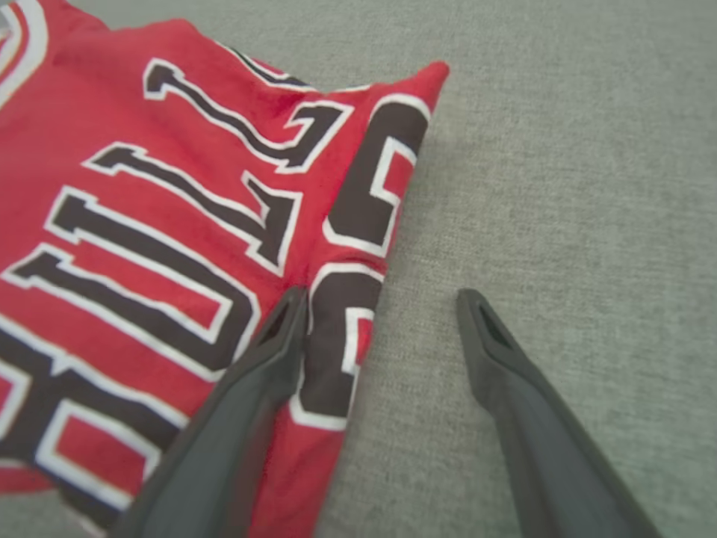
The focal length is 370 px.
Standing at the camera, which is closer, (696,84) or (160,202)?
(160,202)

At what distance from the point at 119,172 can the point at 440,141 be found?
0.099 meters

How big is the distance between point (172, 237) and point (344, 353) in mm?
53

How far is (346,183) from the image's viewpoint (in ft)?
0.328

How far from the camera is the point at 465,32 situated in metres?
0.165

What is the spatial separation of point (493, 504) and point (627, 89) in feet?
0.479

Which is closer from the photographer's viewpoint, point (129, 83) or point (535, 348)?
point (535, 348)

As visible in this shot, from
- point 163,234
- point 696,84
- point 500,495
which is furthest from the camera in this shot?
point 696,84

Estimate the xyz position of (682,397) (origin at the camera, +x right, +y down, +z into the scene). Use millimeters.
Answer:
(72, 29, 78)

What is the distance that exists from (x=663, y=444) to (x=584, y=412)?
0.054ft

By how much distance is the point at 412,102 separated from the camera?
0.101 meters

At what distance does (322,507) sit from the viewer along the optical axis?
3.16 inches

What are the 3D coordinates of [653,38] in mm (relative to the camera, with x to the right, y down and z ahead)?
(124, -97, 146)

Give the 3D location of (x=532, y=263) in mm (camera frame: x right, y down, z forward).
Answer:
(47, -1, 99)

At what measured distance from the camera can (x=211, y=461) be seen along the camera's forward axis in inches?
2.41

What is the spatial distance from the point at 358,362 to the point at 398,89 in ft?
0.247

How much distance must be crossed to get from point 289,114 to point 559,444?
0.120 m

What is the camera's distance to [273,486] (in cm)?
7.8

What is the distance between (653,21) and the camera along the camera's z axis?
15.4 centimetres

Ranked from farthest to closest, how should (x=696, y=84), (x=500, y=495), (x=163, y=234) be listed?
(x=696, y=84)
(x=163, y=234)
(x=500, y=495)

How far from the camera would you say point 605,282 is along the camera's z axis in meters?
0.093

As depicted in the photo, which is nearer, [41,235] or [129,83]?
[41,235]

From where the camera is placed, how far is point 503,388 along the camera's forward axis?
7.5 cm
